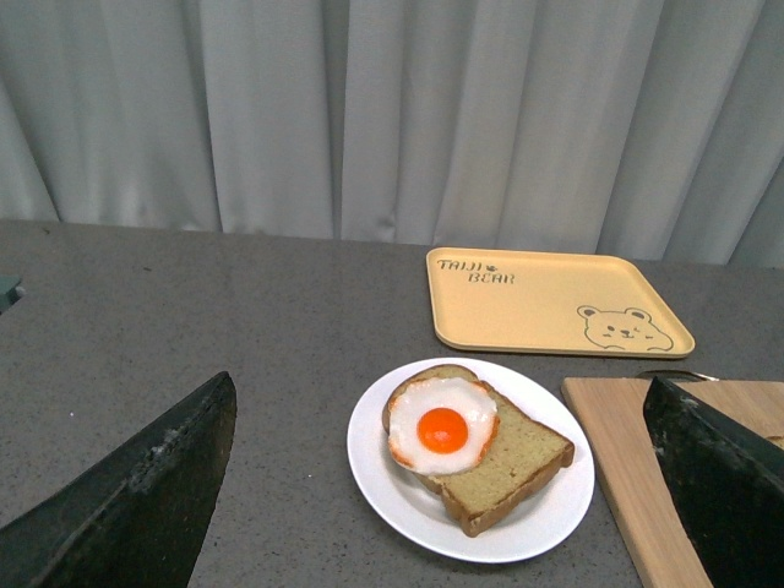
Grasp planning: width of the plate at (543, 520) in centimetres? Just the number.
19.7
